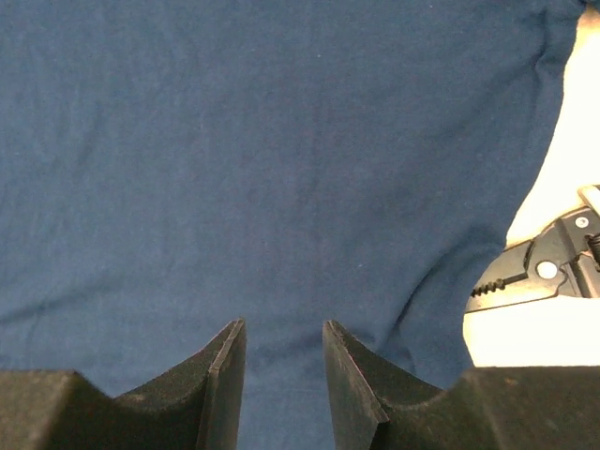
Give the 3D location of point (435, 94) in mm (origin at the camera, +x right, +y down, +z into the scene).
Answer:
(61, -59, 185)

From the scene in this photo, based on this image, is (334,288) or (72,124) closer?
(334,288)

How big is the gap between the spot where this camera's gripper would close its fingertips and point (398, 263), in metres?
0.081

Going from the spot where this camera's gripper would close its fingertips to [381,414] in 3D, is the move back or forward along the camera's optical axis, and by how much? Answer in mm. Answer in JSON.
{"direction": "back", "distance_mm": 81}

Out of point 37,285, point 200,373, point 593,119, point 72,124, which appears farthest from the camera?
point 37,285

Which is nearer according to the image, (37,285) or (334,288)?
(334,288)

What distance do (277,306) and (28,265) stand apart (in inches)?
7.80

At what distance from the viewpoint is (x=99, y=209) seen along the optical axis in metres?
0.262

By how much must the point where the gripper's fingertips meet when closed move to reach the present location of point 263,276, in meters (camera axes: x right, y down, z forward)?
(-0.015, -0.009, 0.085)

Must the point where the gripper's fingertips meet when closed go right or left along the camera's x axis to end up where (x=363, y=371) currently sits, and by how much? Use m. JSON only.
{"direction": "right", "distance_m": 0.019}

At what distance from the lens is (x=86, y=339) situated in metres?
0.287

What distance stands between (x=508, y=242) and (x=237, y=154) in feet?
0.467

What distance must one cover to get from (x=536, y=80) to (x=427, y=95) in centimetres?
4.3

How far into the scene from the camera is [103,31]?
23.7 centimetres

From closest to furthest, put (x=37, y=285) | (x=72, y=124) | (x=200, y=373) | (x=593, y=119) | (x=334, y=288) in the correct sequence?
(x=200, y=373), (x=593, y=119), (x=334, y=288), (x=72, y=124), (x=37, y=285)

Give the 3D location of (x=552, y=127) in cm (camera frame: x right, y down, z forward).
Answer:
(10.3, -4.0, 16.8)

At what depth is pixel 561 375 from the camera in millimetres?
34

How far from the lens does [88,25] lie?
0.785 ft

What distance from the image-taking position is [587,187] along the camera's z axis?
17.1cm

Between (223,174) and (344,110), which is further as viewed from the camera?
(223,174)

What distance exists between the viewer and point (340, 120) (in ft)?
0.659

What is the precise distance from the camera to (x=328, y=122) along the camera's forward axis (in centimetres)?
20.3

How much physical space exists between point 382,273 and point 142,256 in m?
0.151

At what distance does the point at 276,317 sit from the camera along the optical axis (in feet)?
0.762

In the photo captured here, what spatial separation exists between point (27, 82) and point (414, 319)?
0.282 meters

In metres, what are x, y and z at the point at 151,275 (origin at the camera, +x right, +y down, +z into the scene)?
(-0.095, 0.032, 0.257)

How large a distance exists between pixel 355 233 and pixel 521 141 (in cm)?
8.4
